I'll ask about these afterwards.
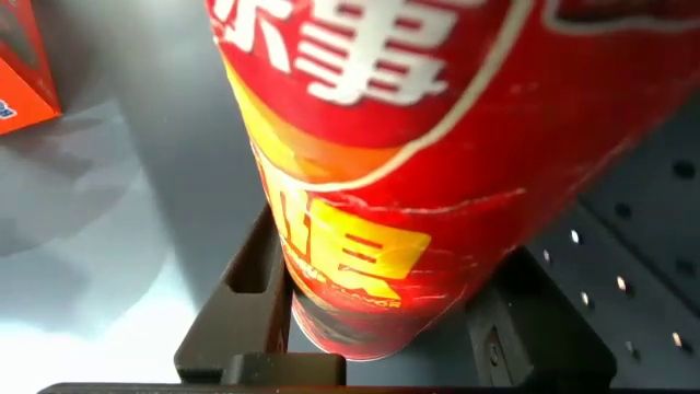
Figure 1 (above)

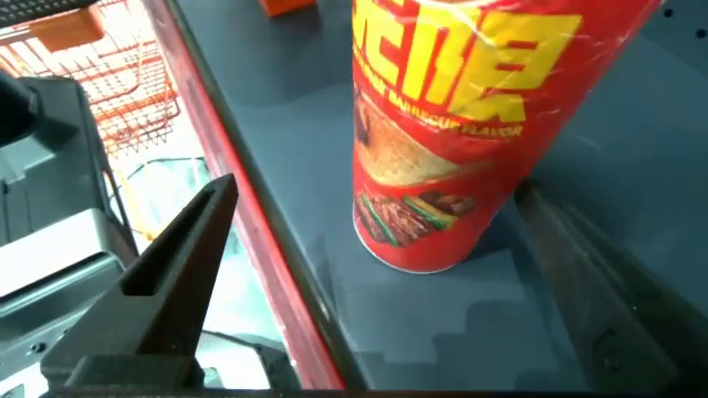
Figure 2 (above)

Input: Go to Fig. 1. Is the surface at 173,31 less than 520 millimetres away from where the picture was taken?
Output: Yes.
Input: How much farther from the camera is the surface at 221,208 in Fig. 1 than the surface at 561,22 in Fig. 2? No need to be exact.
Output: 138 millimetres.
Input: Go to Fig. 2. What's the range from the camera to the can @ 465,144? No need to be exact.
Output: 90 millimetres.
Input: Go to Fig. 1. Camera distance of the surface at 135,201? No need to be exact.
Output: 198 millimetres.
